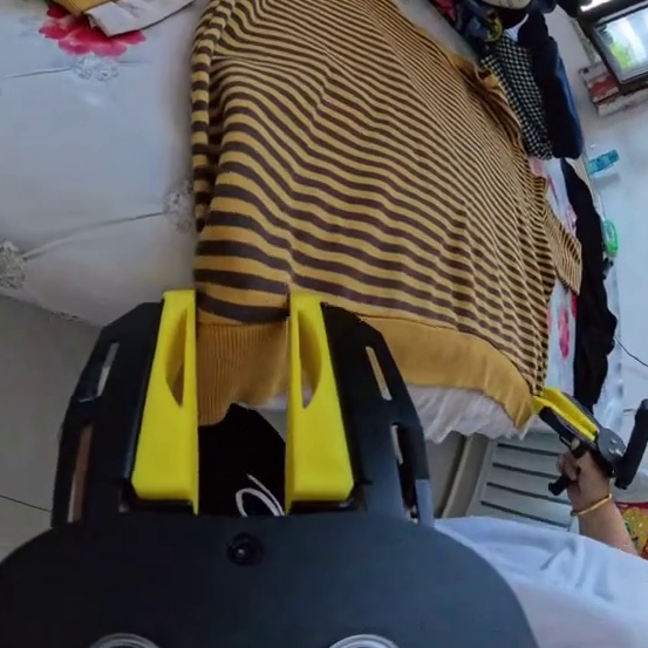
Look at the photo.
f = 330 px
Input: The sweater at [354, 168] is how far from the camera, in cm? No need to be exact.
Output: 25
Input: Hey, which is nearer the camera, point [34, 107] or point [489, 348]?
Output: point [34, 107]
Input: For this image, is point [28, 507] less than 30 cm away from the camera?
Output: No
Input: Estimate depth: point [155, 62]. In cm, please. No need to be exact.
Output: 16
